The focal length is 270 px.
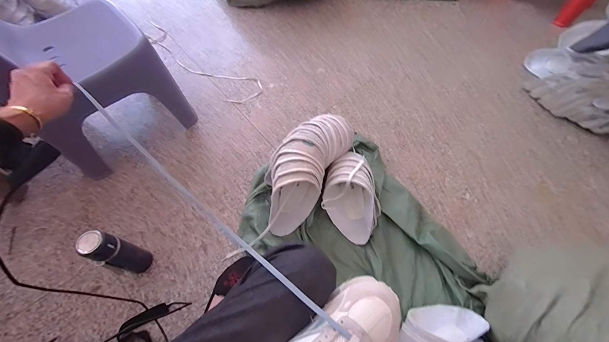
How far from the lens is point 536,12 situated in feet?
5.106

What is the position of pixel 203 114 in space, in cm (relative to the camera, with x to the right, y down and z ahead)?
(-38.9, -21.8, 105.8)

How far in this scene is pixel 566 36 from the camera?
1.109 metres

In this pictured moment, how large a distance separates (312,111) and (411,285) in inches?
27.79

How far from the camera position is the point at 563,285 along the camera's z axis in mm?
618

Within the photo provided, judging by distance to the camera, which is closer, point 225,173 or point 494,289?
point 494,289

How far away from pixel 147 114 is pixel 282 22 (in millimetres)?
763

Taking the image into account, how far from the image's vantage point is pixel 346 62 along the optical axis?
48.55 inches

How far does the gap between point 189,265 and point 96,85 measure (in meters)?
0.560

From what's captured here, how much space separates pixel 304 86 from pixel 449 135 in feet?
2.021

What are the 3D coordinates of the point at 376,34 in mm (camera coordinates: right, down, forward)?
(347, -660, 1329)

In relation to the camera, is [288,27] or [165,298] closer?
[165,298]

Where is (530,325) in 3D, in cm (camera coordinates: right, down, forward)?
(51.1, 34.9, 62.1)

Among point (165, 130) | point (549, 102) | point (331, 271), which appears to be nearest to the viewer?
point (331, 271)

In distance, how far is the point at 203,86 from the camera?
44.32 inches

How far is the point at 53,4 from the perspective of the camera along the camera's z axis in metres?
1.122

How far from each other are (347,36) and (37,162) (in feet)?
4.077

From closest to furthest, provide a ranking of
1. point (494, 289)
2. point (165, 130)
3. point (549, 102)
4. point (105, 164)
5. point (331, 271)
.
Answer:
point (331, 271) → point (494, 289) → point (105, 164) → point (165, 130) → point (549, 102)

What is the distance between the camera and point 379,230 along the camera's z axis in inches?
34.30

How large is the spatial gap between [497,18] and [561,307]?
1482mm

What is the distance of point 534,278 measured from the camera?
0.671 meters

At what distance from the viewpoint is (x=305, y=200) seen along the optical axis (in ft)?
2.748

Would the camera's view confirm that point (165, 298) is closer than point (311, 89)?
Yes
